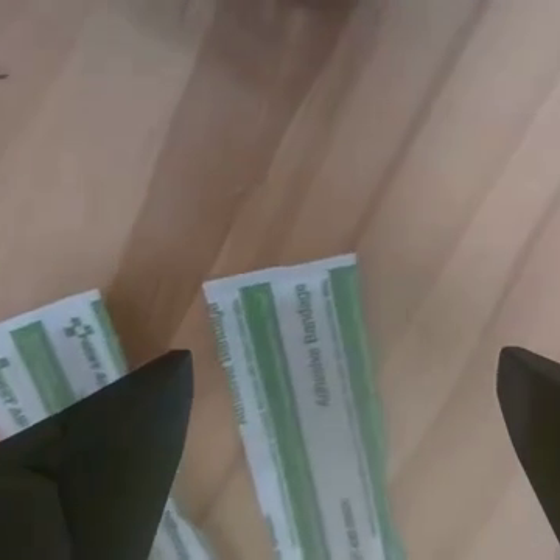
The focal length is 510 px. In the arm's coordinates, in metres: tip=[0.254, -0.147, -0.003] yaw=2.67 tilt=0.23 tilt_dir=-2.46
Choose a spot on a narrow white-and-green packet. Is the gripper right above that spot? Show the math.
Narrow white-and-green packet: at (283, 310)
Where the gripper would land: (346, 356)
Offset right in the picture ≈ -0.014 m
Offset up in the picture ≈ 0.012 m
Picture right, in the arm's axes = (cos(yaw), sin(yaw)) = (cos(2.67), sin(2.67)) = (-0.891, 0.454)
Picture up, in the arm's axes = (-sin(yaw), cos(yaw)) = (-0.454, -0.891)
Move = offset right × picture right + offset up × picture up = -0.014 × (-0.891, 0.454) + 0.012 × (-0.454, -0.891) = (0.007, -0.017) m
Goal = tip + move = (0.254, -0.147) + (0.007, -0.017) = (0.261, -0.164) m
Distance to move = √(0.007² + (-0.017)²) = 0.018 m
Lined up (within 0.02 m)? 0.018 < 0.02, so yes
